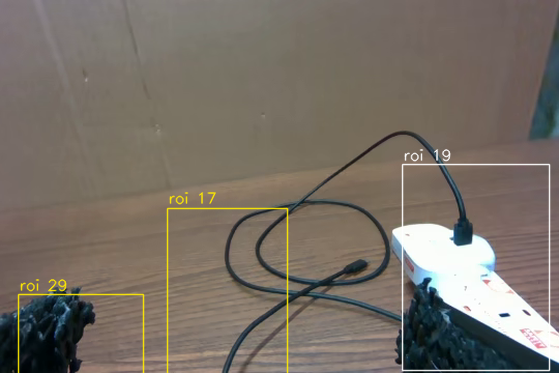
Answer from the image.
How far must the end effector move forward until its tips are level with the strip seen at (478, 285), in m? 0.152
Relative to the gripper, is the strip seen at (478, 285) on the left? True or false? false
